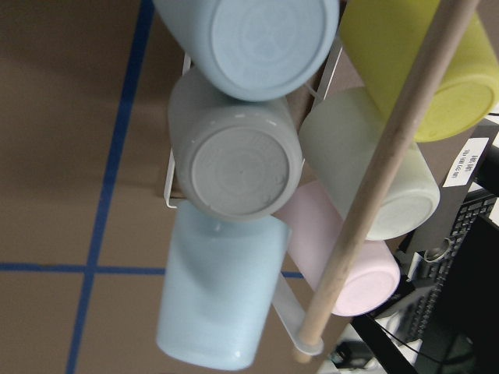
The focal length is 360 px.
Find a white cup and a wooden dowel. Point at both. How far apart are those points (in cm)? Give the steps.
White cup: at (236, 148), depth ~ 15.0 cm
Wooden dowel: at (451, 19), depth ~ 13.7 cm
Gap in the image plane ~ 9.5 cm
Depth gap = 15.0 - 13.7 = 1.3 cm
Total distance = sqrt(gap in the image plane**2 + depth gap**2) = sqrt(9.5**2 + 1.3**2) = 9.6 cm
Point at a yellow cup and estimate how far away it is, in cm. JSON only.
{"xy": [382, 33], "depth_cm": 19.5}
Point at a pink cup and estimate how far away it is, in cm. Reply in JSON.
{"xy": [309, 212], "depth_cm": 24.7}
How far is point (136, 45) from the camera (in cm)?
26.2
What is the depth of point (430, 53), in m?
0.143
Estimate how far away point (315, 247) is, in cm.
23.8
